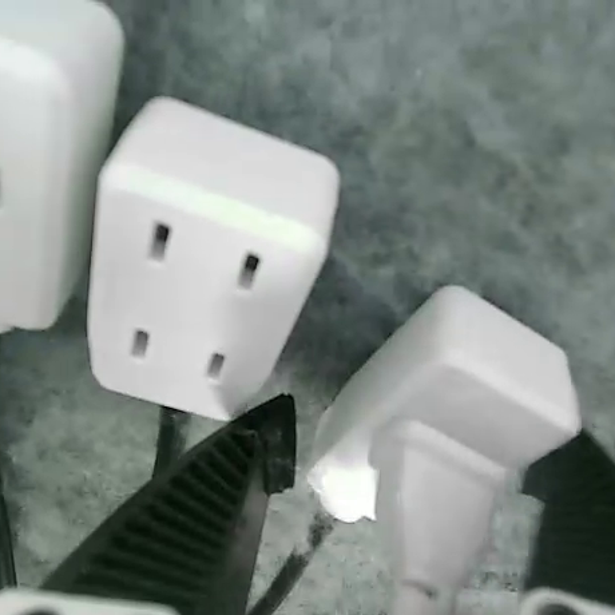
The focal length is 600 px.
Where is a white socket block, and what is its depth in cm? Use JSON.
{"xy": [218, 210], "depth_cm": 7.8}
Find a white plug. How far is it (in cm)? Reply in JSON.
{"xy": [464, 397], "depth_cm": 9.2}
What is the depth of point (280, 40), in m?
0.086
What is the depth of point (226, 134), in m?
0.083
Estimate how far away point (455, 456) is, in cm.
9.4
